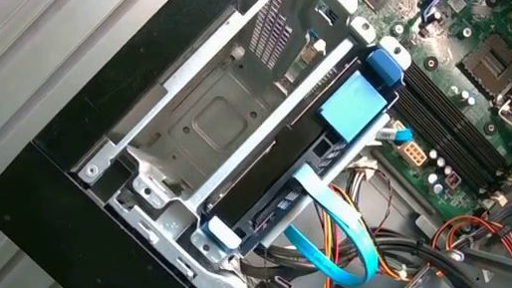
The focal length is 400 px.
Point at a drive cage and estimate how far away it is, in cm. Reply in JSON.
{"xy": [208, 119], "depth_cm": 32.8}
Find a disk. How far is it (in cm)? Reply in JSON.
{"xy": [289, 193], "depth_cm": 18.4}
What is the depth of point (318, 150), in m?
0.183
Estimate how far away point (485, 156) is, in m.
0.321
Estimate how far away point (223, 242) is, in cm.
17.1
